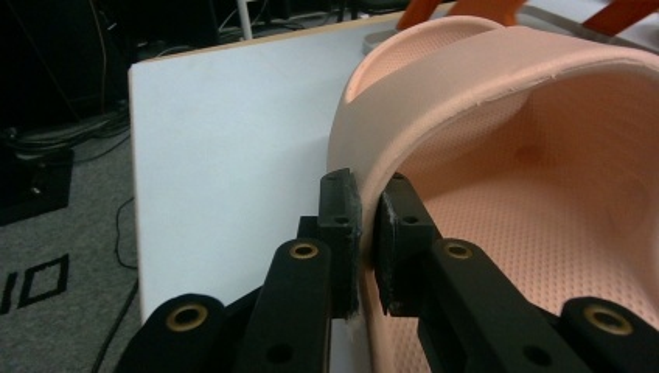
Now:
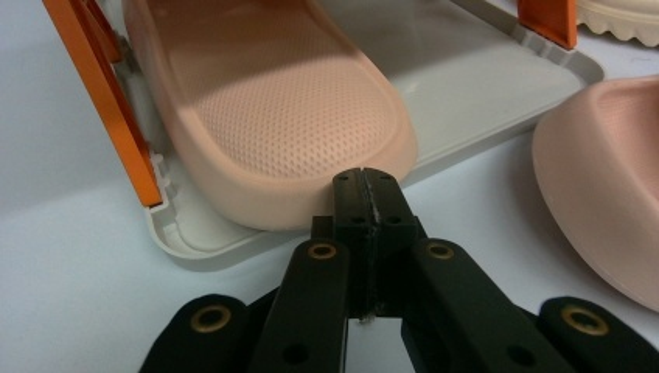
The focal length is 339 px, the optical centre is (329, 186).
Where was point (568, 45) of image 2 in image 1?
out of view
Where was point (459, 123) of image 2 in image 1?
out of view
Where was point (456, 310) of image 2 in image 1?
on the gripper
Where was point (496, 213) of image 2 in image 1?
out of view
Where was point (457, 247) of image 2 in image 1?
on the gripper
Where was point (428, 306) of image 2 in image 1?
on the gripper
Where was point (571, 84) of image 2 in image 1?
out of view
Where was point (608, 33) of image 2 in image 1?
out of view
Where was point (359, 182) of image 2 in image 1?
on the gripper
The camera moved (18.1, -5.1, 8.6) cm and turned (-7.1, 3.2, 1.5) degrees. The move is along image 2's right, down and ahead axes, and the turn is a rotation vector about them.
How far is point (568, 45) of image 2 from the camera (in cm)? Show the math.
Same point in image 1: out of view, so can't triangulate
Estimated depth ≈ 19.3 cm
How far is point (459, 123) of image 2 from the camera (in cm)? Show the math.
Same point in image 1: out of view, so can't triangulate
Estimated depth ≈ 16.8 cm
